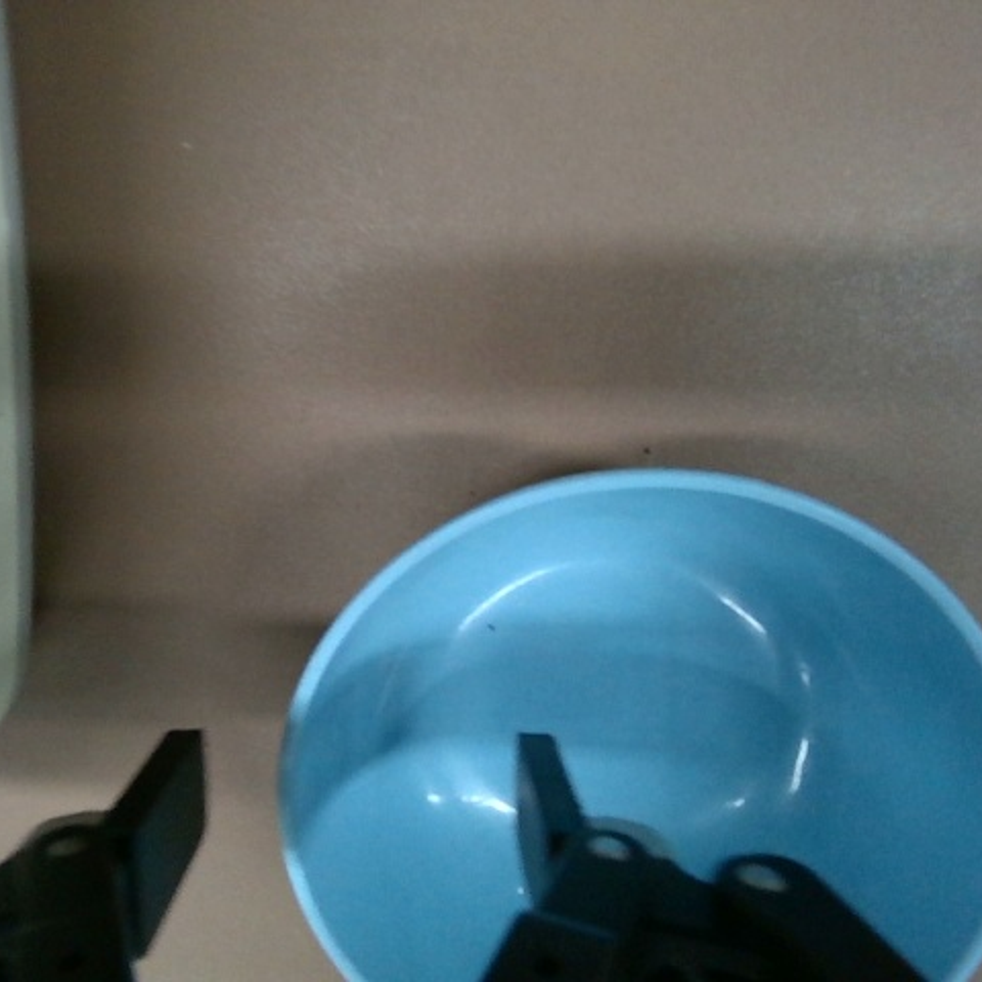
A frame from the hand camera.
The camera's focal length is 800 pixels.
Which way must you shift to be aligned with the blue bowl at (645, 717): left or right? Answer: Right, no doubt.
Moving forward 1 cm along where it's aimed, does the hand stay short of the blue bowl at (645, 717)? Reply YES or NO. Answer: YES
